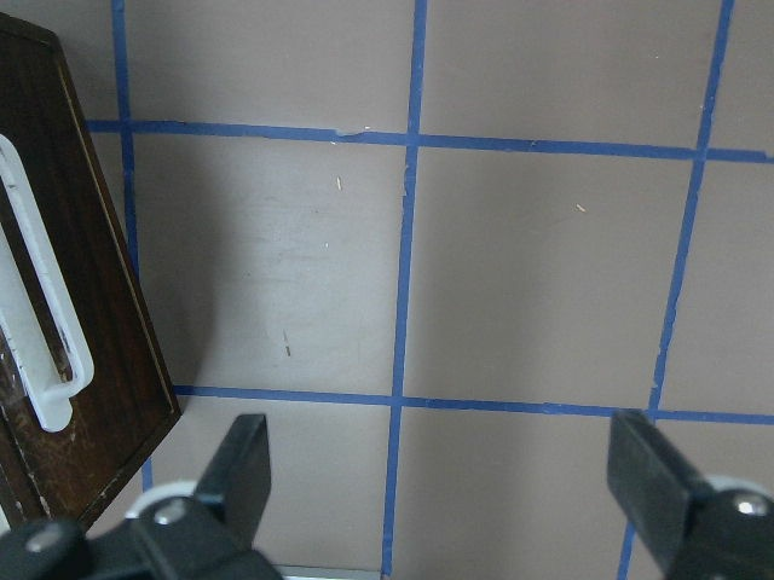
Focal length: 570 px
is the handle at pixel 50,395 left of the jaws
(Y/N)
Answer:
Y.
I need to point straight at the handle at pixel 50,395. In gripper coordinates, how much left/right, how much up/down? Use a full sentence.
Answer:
Aligning the claw with the handle at pixel 50,395 in gripper coordinates takes 0.230 m to the left and 0.067 m down.
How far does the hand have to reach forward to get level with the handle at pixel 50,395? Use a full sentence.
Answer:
Depth-wise, along the approach, the handle at pixel 50,395 lies in front of the fingers by 0.176 m.
